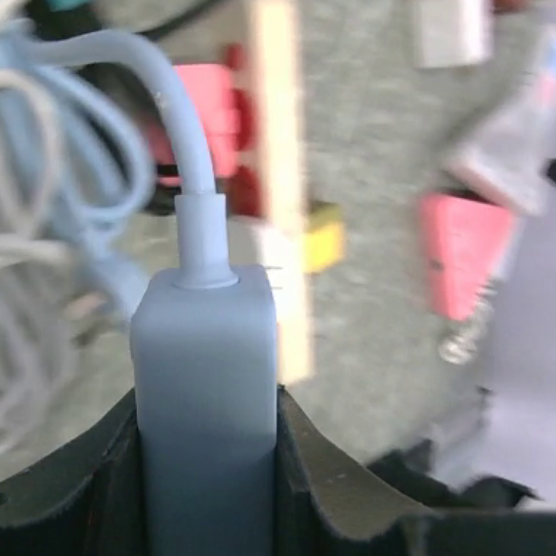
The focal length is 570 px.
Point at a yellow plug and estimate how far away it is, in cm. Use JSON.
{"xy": [323, 242], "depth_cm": 43.1}
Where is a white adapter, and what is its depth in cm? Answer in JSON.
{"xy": [453, 31], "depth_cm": 47.6}
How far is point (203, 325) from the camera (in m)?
0.104
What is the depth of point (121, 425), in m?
0.111
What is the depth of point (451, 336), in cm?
70.4
